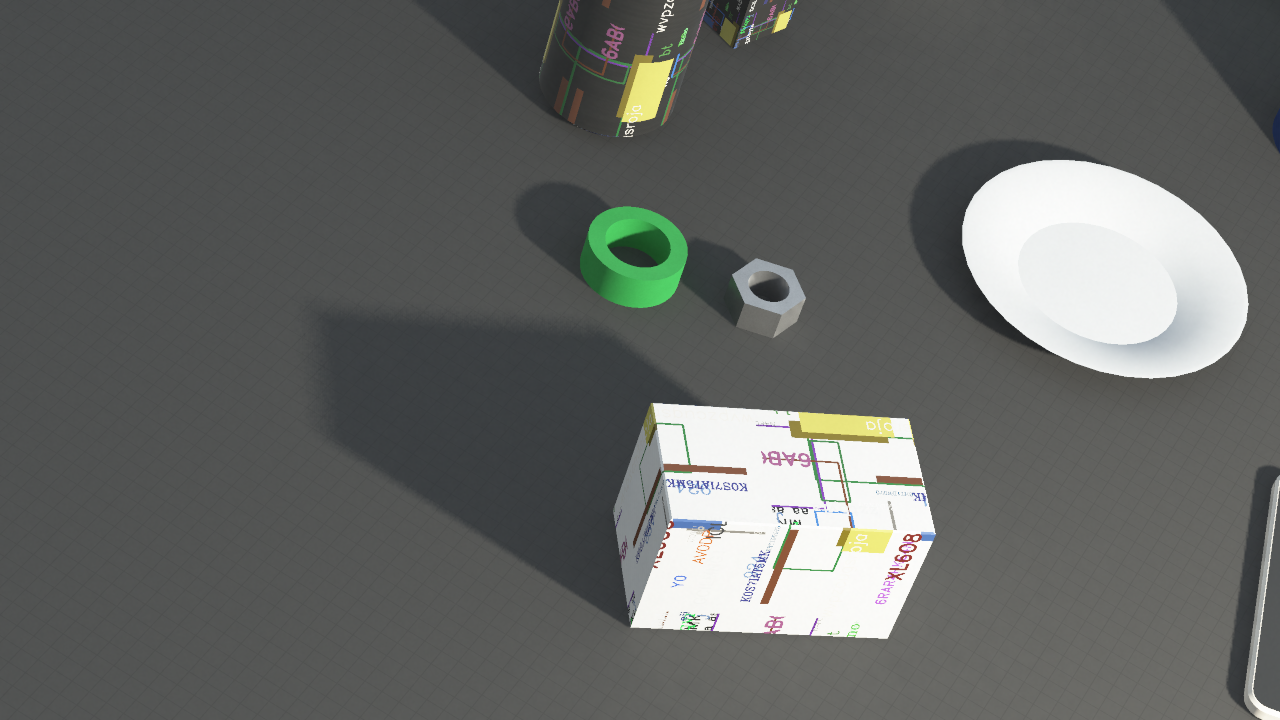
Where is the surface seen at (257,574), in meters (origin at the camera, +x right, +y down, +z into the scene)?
(-0.163, 0.091, 1.384)

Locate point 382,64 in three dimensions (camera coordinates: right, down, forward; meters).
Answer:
(-0.128, -0.147, 1.617)

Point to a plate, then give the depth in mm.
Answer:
(1105, 269), 1632 mm

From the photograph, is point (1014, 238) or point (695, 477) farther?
point (1014, 238)

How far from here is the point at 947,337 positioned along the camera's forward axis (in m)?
1.579

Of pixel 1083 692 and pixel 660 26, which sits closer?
pixel 1083 692

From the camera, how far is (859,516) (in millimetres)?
1383

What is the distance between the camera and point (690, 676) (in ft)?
4.595

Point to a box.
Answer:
[771,521]

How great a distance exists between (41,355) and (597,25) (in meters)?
0.319

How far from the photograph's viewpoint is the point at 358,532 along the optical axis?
4.632 ft

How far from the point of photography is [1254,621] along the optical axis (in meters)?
1.495

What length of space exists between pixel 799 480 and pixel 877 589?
0.063 metres

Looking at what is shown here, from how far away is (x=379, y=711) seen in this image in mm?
1350

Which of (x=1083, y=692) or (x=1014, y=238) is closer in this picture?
(x=1083, y=692)

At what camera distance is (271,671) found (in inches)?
53.19

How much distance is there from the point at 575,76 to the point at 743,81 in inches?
4.56

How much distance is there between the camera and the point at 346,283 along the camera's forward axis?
1.511m

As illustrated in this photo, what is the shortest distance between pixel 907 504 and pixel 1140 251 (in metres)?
0.312
